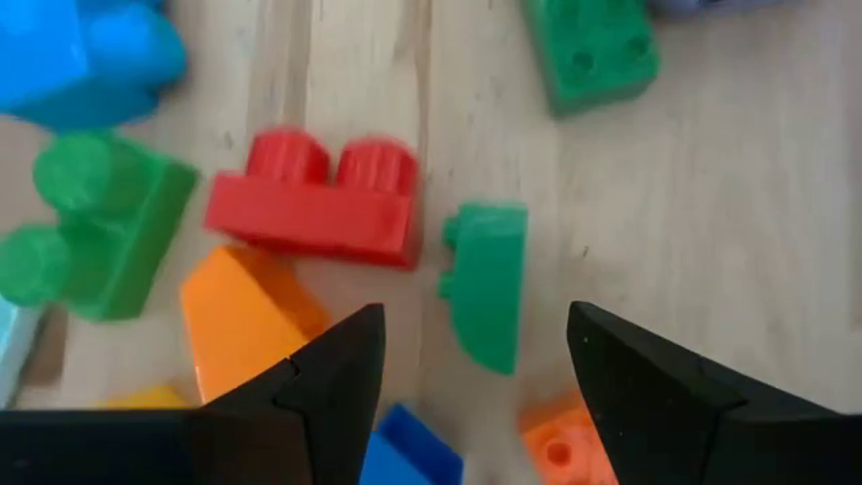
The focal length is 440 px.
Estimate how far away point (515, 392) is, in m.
0.147
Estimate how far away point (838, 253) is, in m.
0.139
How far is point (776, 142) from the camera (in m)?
0.144
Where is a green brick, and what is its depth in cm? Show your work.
Location: (78, 263)
Edges: (60, 301), (128, 141)
Apparent size = √((128 - 60)² + (301 - 141)²) = 174 px
True size ≈ 5.6 cm
Depth = focal length × true size / apparent size = 440 × 5.6 / 174 = 14.2 cm
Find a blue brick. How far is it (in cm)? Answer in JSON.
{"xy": [90, 51], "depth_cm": 14.5}
